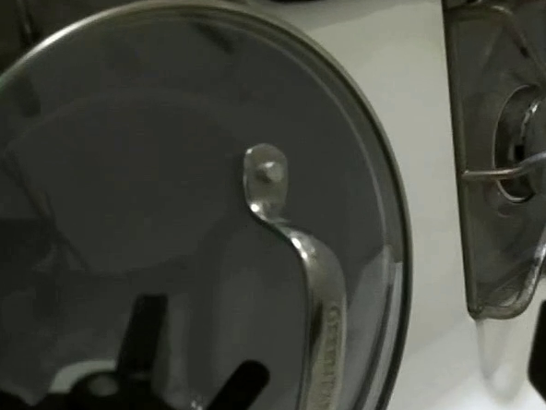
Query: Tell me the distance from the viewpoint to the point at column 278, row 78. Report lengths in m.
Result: About 0.246 m.
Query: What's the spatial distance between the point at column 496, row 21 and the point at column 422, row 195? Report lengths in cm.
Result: About 11.3 cm.
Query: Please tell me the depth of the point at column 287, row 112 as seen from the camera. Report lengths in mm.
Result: About 252 mm.
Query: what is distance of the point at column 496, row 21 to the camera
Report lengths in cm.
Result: About 43.2 cm.
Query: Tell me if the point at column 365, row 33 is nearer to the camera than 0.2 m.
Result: No.
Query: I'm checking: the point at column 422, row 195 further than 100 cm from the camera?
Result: No.
